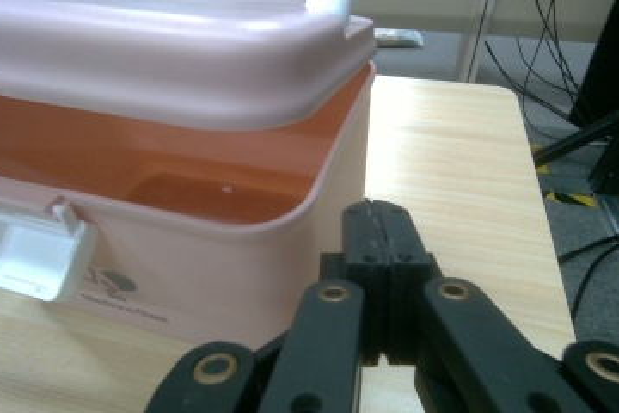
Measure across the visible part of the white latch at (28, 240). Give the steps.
Real size ≈ 3.9 cm
Edges: (14, 290), (42, 194)
Apparent size = √((42 - 14)² + (290 - 194)²) = 100 px
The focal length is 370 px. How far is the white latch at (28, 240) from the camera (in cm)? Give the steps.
Distance = focal length × real size / apparent size = 370 × 3.9 / 100 = 14.4 cm
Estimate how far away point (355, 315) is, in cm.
6.4
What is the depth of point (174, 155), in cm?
33.7
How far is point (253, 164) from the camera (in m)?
0.322
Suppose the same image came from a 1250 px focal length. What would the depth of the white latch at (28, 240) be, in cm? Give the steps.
Distance = focal length × real size / apparent size = 1250 × 3.9 / 100 = 48.8 cm
